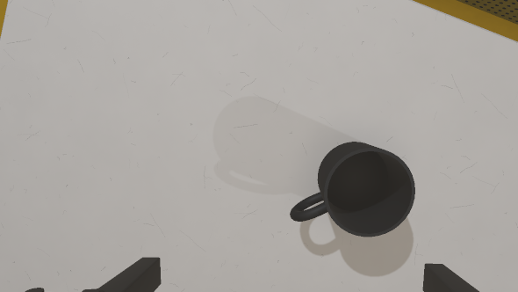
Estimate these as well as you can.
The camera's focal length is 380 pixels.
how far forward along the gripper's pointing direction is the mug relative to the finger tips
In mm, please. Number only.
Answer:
287
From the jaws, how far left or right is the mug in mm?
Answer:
right 76
